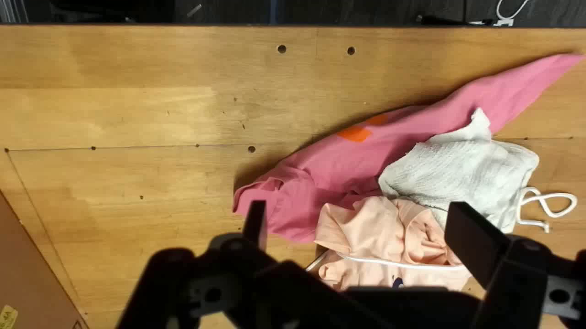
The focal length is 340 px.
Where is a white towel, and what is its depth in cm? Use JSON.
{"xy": [463, 167], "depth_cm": 41.7}
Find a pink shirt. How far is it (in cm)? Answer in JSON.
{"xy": [326, 174], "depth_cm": 46.3}
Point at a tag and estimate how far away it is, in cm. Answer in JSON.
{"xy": [9, 313], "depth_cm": 41.2}
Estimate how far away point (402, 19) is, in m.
1.145
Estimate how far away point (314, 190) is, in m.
0.476
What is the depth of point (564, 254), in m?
0.583
